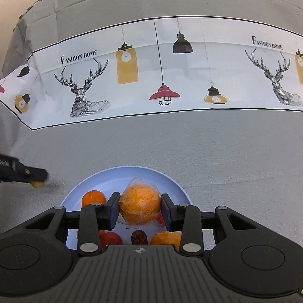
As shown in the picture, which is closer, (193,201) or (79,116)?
(193,201)

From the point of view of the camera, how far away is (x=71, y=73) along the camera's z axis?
0.489 meters

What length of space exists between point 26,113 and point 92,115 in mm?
237

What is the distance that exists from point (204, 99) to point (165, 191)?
0.290m

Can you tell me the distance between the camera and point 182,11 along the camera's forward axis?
39.0cm

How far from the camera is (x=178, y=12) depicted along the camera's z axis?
39.3cm

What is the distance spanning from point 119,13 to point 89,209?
1.819ft

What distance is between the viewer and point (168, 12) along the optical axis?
0.397 metres

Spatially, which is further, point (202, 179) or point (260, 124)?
point (260, 124)

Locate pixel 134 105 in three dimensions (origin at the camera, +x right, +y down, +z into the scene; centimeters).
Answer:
(-4.3, -12.2, 45.2)

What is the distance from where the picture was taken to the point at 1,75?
0.553 meters

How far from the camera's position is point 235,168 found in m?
0.276

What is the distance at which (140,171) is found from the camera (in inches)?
10.65

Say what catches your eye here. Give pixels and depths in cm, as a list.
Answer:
- plastic-wrapped orange (140,203): 12.6 cm
- blue plate (107,177): 27.4 cm
- grey bedspread (235,151): 30.1 cm
- brown date (139,237): 20.0 cm
- red fruit (111,238): 18.8 cm

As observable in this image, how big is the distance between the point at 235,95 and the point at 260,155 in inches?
8.43

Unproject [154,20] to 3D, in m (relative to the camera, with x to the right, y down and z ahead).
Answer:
(0.015, -0.387, 0.410)

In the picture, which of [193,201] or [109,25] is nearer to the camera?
[193,201]

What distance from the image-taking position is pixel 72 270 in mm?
42
